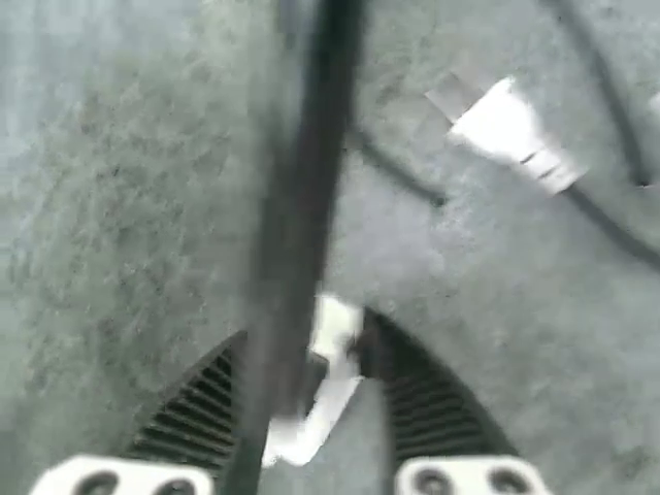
The spot at (185, 38) has a depth from the camera of 15.1cm.
The spot at (503, 453) has a depth from the camera of 8.1cm.
The spot at (242, 377) has a depth from the camera of 10.4cm.
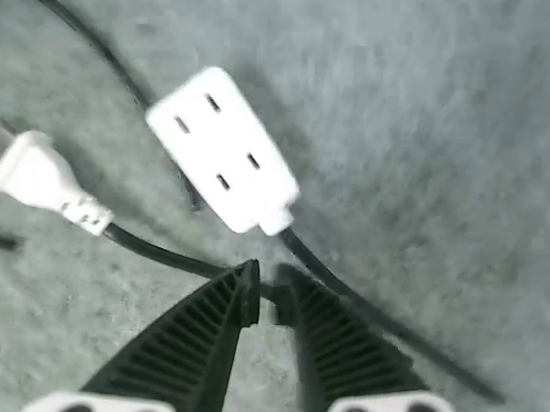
The spot at (445, 280) has a depth from the camera of 17.1cm.
The spot at (517, 118) has a depth from the camera of 15.8cm.
The spot at (337, 307) has a depth from the camera of 11.0cm.
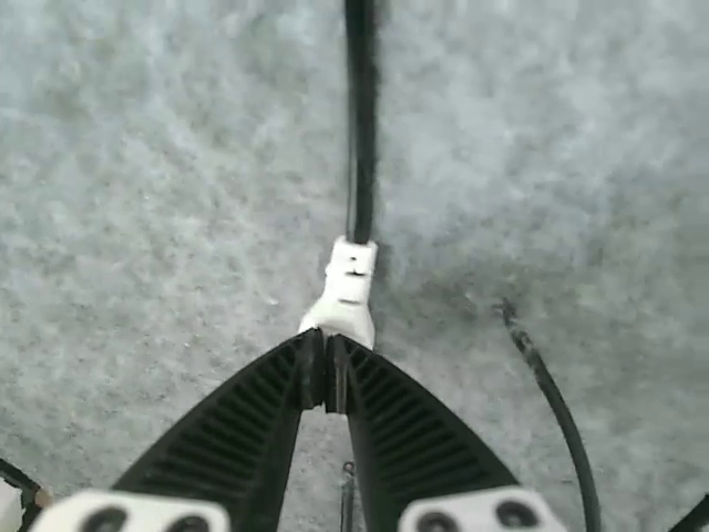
The spot at (193, 57) has a depth from the camera of 10.3cm.
The spot at (115, 365) has a depth from the camera of 15.2cm.
The spot at (144, 110) has a depth from the camera of 11.0cm.
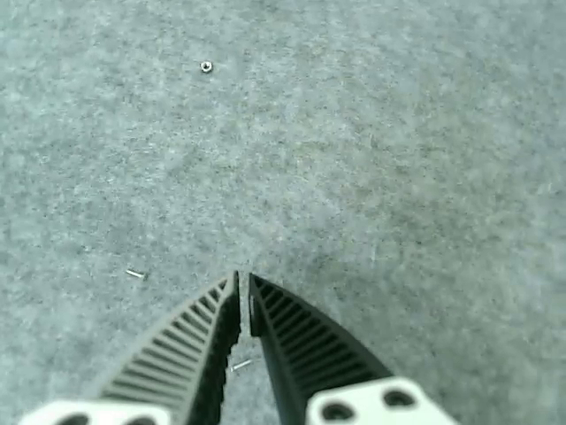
The spot at (54, 195) has a depth from the camera of 17.4cm.
The spot at (131, 231) has a depth from the camera of 17.3cm.
The spot at (542, 393) has a depth from the camera of 17.6cm.
